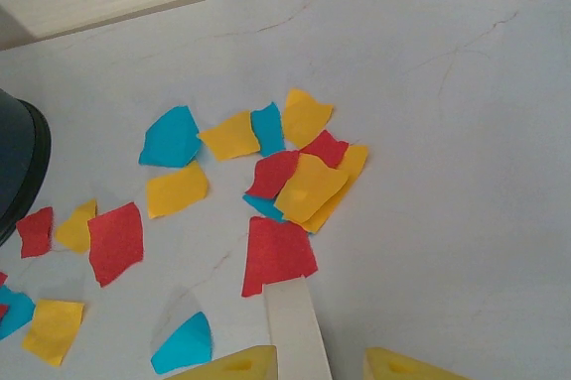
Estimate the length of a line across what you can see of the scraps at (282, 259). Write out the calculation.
True size ≈ 5.4 cm
Endpoints: (246, 256), (316, 263)
Size in the image = √((316 − 246)² + (263 − 256)²) = 70 px
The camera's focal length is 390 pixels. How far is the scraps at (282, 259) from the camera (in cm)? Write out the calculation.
Depth = focal length × true size ÷ size in the image = 390 × 5.4 ÷ 70 = 30.1 cm
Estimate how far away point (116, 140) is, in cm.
38.1
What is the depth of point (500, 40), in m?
0.306
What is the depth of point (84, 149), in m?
0.389
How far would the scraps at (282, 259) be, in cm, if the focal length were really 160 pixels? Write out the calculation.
Depth = focal length × true size ÷ size in the image = 160 × 5.4 ÷ 70 = 12.3 cm
